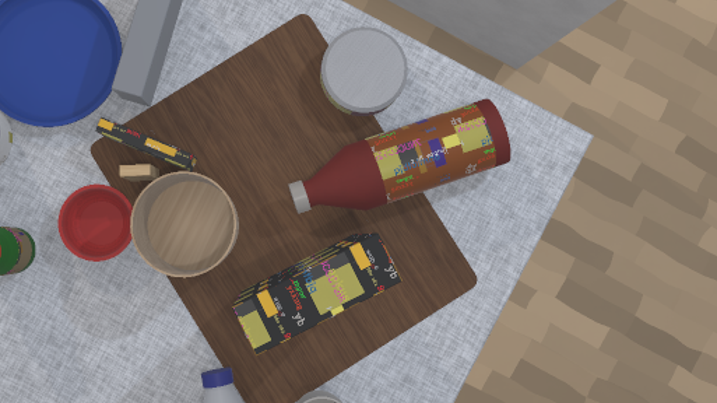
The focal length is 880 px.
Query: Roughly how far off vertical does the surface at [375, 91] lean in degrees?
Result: 90
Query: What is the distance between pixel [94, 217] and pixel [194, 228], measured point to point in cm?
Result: 10.2
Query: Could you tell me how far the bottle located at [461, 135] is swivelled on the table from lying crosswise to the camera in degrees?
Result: 19
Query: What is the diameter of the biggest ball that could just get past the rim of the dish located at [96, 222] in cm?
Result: 6.8
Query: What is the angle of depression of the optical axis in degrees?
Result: 84
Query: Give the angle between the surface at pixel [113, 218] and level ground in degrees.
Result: 1
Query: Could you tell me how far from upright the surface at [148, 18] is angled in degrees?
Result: 90
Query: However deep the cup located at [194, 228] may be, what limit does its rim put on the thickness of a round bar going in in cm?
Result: 9.2
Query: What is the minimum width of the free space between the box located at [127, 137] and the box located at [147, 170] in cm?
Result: 1.0
